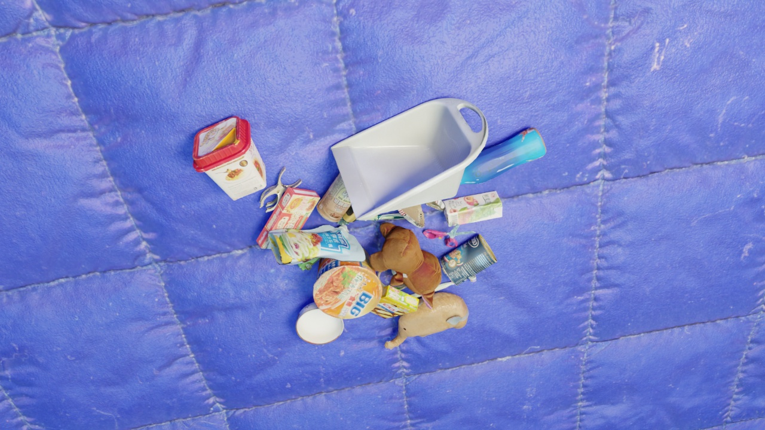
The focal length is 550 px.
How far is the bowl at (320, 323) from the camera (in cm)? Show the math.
Edges: (300, 311), (340, 335)
True size across the view: about 11.2 cm
Size in the image = sqrt((340 - 300)^2 + (335 - 311)^2) = 47 px
Distance from the camera = focal length * true size / size in the image = 550 * 11.2 / 47 = 131.1 cm
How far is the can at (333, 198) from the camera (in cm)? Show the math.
Edges: (343, 181), (320, 214)
True size across the view: about 8.5 cm
Size in the image = sqrt((343 - 320)^2 + (214 - 181)^2) = 40 px
Distance from the camera = focal length * true size / size in the image = 550 * 8.5 / 40 = 116.9 cm
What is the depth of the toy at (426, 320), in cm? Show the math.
Edges: (384, 344), (467, 319)
True size across the view: about 21.3 cm
Size in the image = sqrt((467 - 384)^2 + (344 - 319)^2) = 87 px
Distance from the camera = focal length * true size / size in the image = 550 * 21.3 / 87 = 134.7 cm
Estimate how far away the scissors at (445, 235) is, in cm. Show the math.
Edges: (428, 238), (474, 231)
True size across the view: about 10.4 cm
Size in the image = sqrt((474 - 428)^2 + (238 - 231)^2) = 47 px
Distance from the camera = focal length * true size / size in the image = 550 * 10.4 / 47 = 121.7 cm
